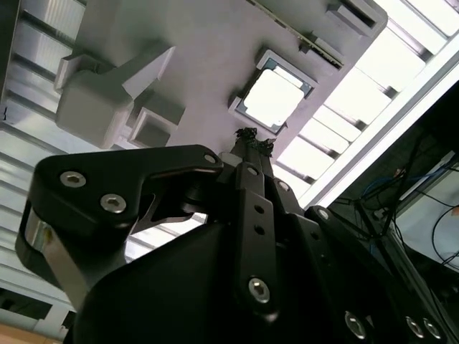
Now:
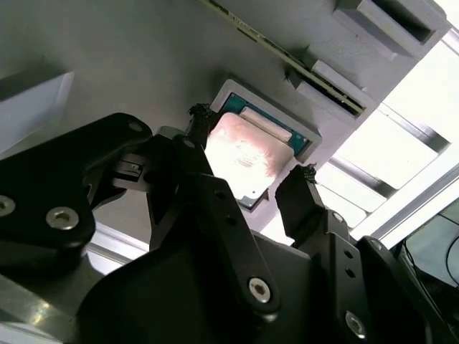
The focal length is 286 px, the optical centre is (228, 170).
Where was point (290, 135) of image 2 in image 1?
[301, 83]
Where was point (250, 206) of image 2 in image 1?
[276, 132]
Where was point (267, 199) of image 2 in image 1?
[286, 127]
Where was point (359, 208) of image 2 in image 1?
[344, 139]
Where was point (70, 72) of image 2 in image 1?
[173, 47]
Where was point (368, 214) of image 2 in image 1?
[350, 143]
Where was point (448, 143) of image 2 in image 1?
[397, 93]
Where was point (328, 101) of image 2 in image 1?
[324, 60]
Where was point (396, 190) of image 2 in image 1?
[367, 125]
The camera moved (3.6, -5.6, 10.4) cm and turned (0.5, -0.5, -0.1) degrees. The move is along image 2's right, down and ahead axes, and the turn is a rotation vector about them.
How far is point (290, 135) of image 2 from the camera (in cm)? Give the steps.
In image 1: (301, 83)
Lens distortion: small
Corrected for the turn = (301, 83) rotated by (-0.5, 0.5, 0.1) degrees = (304, 86)
Disparity in y = 86 − 135 = -49 px
Pixels from centre = 86 − 170 = -84 px
Depth = (focal length × move down − pixels from centre × move ahead) ÷ disparity = (286 × (-5.6) − (-84) × 10.4) ÷ (-49) = (-1601.6 − (-873.6)) ÷ (-49) = -728 ÷ (-49) = 14.9 cm
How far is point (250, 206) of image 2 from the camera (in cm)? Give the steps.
In image 1: (276, 132)
Lens distortion: small
Corrected for the turn = (276, 132) rotated by (-0.5, 0.5, 0.1) degrees = (279, 135)
Disparity in y = 135 − 206 = -71 px
Pixels from centre = 135 − 170 = -35 px
Depth = (focal length × move down − pixels from centre × move ahead) ÷ disparity = (286 × (-5.6) − (-35) × 10.4) ÷ (-71) = (-1601.6 − (-364)) ÷ (-71) = -1237.6 ÷ (-71) = 17.4 cm
